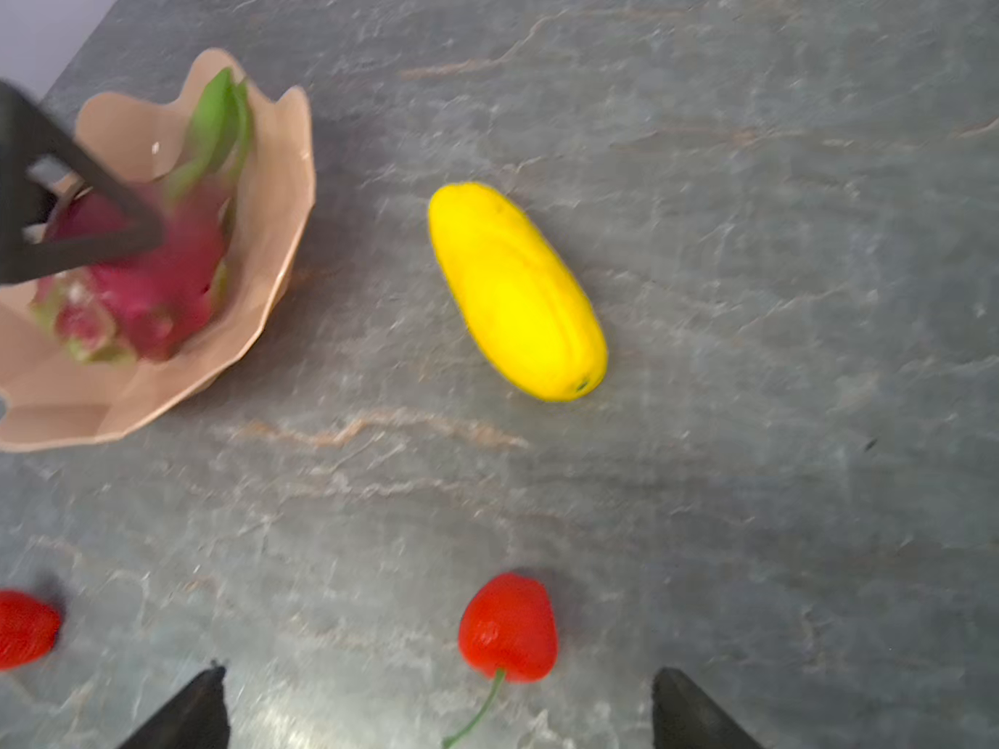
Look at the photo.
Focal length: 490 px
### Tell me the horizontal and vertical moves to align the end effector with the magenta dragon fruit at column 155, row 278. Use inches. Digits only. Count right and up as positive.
-5.9, 1.3

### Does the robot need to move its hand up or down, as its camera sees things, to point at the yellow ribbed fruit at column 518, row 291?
up

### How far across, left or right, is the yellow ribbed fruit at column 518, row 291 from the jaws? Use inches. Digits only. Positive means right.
1.6

